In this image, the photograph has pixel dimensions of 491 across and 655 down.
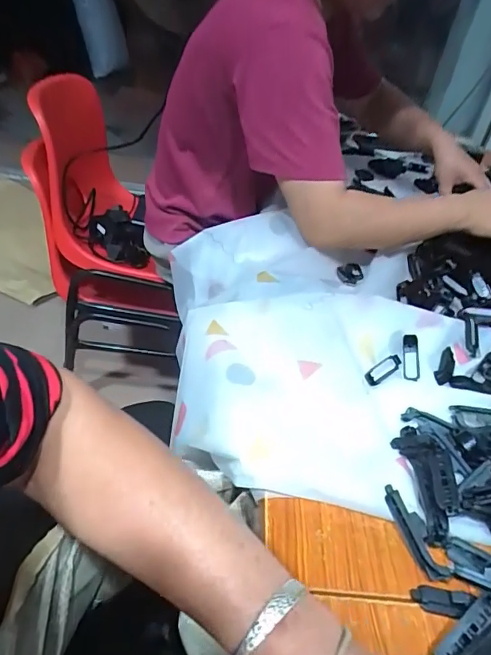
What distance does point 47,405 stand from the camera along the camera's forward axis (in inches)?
10.95

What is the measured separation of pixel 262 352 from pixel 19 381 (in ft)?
0.904

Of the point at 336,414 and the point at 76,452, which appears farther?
the point at 336,414

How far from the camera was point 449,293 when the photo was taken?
652mm

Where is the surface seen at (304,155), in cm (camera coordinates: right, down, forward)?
(8.5, -24.6, 66.9)

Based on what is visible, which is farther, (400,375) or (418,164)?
(418,164)

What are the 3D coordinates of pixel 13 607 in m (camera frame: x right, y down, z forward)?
(-0.176, 0.213, 0.355)

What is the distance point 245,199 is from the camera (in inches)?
33.03

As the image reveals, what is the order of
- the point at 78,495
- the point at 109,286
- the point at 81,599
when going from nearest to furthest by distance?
the point at 78,495 → the point at 81,599 → the point at 109,286

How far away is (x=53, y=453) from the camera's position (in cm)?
28.5

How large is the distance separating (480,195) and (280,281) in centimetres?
31.8

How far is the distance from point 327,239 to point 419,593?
47.1 centimetres

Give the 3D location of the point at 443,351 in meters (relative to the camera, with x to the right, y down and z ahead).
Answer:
(0.228, 0.028, 0.537)

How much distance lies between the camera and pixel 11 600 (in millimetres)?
359

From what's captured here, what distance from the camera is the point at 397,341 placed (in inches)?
20.76

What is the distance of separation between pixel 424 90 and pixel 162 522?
226.3 centimetres

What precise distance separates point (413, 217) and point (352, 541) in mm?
454

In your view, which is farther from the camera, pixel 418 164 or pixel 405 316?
pixel 418 164

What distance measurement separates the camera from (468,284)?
654 millimetres

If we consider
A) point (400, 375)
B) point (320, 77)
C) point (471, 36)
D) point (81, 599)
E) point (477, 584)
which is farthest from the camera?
point (471, 36)

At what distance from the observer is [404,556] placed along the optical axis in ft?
1.228

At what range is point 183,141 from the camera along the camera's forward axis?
741mm

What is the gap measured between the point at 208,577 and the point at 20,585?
0.199 metres
